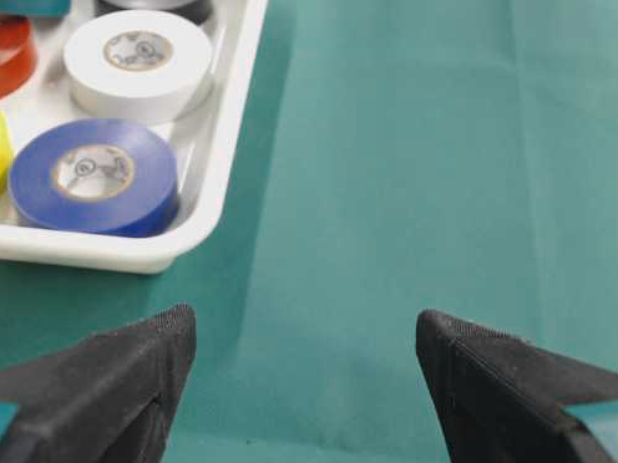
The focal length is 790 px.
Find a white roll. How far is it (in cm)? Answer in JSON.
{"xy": [137, 64], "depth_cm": 41.8}
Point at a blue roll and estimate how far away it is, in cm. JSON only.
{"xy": [92, 176], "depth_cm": 36.6}
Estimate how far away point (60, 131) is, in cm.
37.6
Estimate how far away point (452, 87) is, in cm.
44.6
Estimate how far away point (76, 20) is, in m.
0.463
